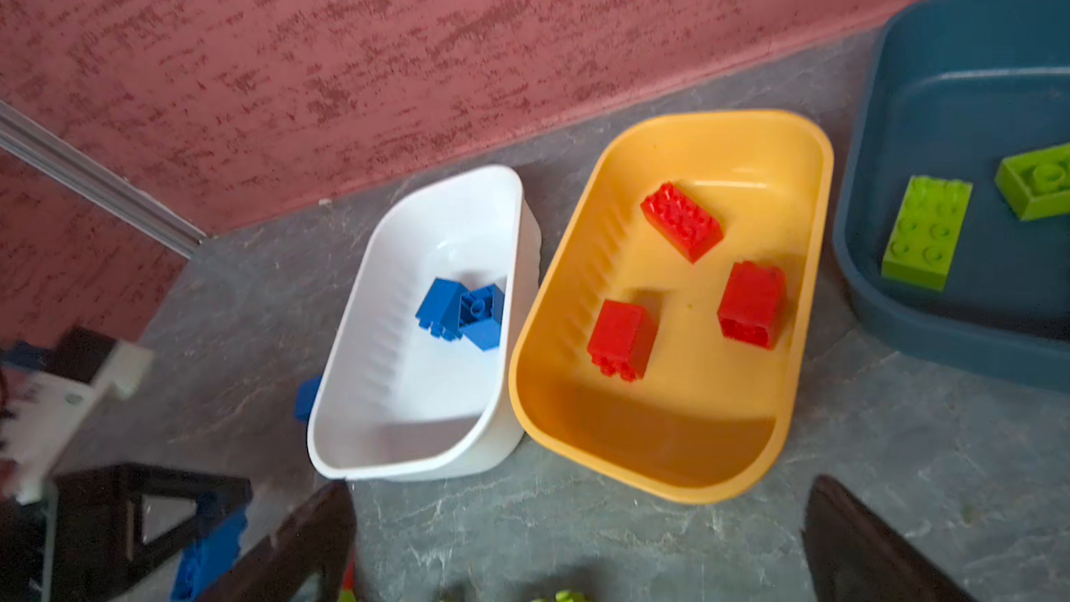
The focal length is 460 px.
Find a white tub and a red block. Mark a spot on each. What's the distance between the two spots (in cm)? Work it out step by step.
White tub: pixel (413, 416), depth ~ 38.1 cm
Red block: pixel (672, 212), depth ~ 36.4 cm
Offset across the image ~ 26.3 cm
Depth offset = 38.1 - 36.4 = 1.7 cm
Distance = sqrt(offset across the image**2 + depth offset**2) = sqrt(26.3**2 + 1.7**2) = 26.4 cm
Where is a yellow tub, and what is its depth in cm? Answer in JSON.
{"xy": [685, 433], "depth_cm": 28.8}
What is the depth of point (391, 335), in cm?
42.3
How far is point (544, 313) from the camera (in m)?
0.312
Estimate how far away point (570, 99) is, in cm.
53.3
